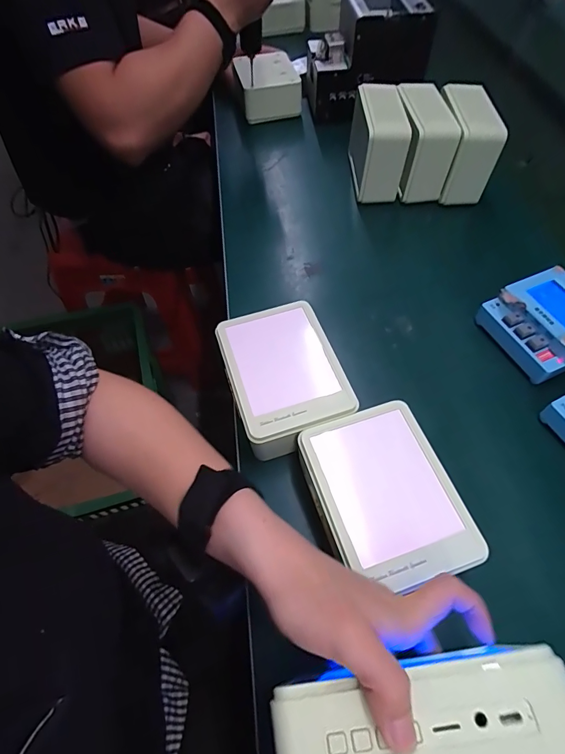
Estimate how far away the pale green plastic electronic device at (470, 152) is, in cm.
58.1
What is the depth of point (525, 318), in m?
0.406
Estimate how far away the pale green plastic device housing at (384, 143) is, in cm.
58.9
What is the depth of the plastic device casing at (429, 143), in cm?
59.1
